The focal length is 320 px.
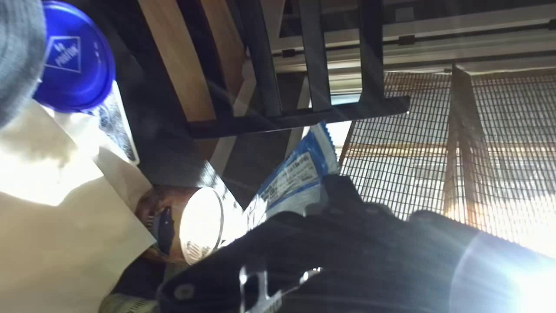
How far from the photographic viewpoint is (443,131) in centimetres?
160.6

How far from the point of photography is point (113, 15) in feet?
0.987

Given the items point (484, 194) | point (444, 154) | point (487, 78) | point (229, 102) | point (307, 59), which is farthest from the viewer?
point (487, 78)

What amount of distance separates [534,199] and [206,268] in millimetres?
1596

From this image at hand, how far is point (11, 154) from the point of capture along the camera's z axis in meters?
0.216

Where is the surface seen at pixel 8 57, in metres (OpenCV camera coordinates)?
(-0.155, -0.058, 0.182)

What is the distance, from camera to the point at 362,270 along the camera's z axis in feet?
0.290

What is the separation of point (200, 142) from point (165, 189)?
139.8 cm

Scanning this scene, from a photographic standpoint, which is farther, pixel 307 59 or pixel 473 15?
pixel 473 15

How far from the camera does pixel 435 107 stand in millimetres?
1693

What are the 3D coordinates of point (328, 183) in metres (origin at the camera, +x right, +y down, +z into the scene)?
(0.024, 0.012, 0.157)

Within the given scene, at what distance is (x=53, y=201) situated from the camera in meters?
0.241

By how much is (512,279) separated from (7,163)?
28.1 centimetres

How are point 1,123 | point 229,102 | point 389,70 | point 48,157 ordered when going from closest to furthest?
point 1,123, point 48,157, point 229,102, point 389,70

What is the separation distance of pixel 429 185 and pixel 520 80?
2.457 ft

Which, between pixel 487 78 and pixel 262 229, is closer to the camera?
pixel 262 229

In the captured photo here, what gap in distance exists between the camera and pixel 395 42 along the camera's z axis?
6.114ft

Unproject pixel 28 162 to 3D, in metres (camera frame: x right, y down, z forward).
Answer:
(-0.177, 0.003, 0.225)

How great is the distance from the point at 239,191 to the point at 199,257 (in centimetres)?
135.4

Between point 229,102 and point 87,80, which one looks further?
point 229,102

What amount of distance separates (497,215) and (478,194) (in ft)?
0.347

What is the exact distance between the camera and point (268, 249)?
0.103 m

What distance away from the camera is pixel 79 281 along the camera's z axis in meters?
0.264
